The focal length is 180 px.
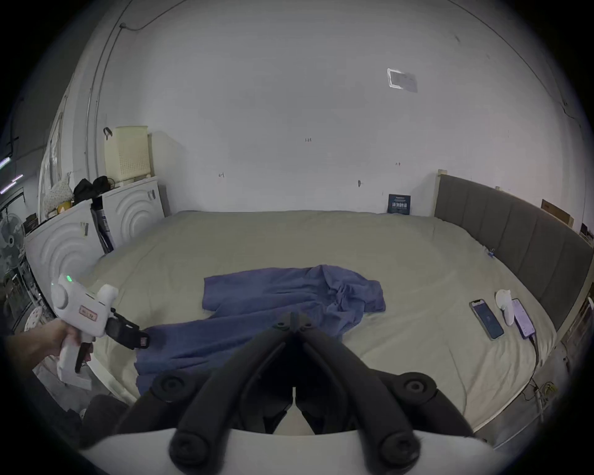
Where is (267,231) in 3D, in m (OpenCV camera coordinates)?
(-0.139, -0.032, 0.828)

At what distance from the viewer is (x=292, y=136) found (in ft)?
3.323

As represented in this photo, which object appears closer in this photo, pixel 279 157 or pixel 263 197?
pixel 279 157

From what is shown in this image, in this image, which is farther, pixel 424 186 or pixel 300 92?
pixel 424 186

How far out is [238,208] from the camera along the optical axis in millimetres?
1256

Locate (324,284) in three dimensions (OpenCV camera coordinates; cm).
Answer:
(6.9, 11.9, 43.0)

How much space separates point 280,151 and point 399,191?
0.862 meters

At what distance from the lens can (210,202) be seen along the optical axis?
4.149ft

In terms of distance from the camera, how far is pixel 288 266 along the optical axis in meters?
0.547

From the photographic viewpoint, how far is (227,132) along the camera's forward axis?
1.030 m

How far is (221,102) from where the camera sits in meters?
0.934

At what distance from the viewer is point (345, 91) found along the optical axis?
83.7 cm

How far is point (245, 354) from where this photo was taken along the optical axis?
2.53 inches

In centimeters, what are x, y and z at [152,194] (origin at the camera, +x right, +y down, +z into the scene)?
(-115.7, -35.0, 107.4)

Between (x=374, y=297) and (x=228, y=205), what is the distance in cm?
119.2

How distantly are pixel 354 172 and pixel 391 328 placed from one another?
38.91 inches

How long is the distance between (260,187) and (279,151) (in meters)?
0.281

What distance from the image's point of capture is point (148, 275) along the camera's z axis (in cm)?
48.4

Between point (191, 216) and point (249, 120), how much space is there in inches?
30.91

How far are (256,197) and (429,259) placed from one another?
3.586 feet

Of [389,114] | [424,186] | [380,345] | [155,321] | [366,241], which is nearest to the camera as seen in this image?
[380,345]

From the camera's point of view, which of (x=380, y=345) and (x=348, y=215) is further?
(x=348, y=215)

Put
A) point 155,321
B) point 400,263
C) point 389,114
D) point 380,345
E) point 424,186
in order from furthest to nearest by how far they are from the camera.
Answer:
point 424,186, point 389,114, point 400,263, point 155,321, point 380,345
